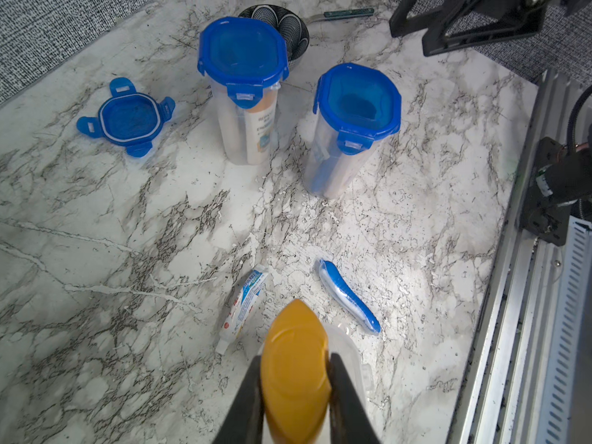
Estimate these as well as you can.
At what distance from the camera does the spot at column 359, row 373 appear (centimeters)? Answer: 28.7 centimeters
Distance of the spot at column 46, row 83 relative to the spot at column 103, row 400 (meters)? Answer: 0.397 meters
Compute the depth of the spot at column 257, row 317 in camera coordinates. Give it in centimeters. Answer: 29.4 centimeters
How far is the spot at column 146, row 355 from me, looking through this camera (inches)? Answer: 10.3 inches
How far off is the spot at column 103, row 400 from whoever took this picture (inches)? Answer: 9.5 inches
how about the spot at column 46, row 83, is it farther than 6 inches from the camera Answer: Yes
